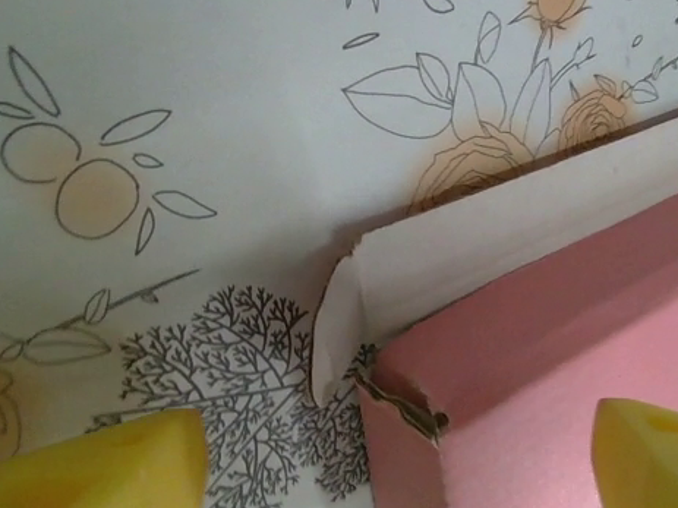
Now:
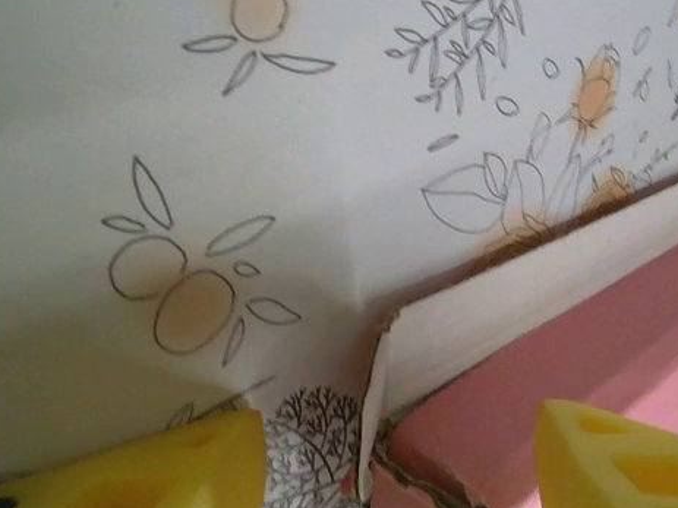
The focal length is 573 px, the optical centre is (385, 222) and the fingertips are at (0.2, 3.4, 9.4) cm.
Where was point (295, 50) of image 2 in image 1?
out of view
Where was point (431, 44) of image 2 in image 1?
out of view
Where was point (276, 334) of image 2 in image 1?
[191, 228]
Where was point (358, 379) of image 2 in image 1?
[301, 286]
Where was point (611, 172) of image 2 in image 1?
[596, 80]
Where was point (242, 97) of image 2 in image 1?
out of view
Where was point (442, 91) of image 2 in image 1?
out of view
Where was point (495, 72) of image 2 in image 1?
out of view
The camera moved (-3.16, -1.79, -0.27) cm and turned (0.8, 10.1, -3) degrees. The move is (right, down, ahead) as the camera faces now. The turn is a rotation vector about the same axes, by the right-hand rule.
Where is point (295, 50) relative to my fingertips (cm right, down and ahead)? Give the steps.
In image 1: out of view, so can't triangulate
Depth by eye ≈ 8.0 cm
Right of the camera = (x - centre x) * depth / focal length = (295 - 385) * 8.0 / 573 = -1.3 cm
Down from the camera = (y - centre y) * depth / focal length = (50 - 222) * 8.0 / 573 = -2.4 cm
Offset = (right, down, depth) - fingertips = (-1.3, -2.4, 8.0) - (0.2, 3.4, 9.4) = (-1.5, -5.8, -1.4) cm
Is that point where the fingertips would close? no
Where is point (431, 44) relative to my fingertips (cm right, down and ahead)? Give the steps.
In image 1: out of view, so can't triangulate
Depth by eye ≈ 9.7 cm
Right of the camera = (x - centre x) * depth / focal length = (431 - 385) * 9.7 / 573 = 0.8 cm
Down from the camera = (y - centre y) * depth / focal length = (44 - 222) * 9.7 / 573 = -3.0 cm
Offset = (right, down, depth) - fingertips = (0.8, -3.0, 9.7) - (0.2, 3.4, 9.4) = (0.6, -6.4, 0.3) cm
Is that point where the fingertips would close? no
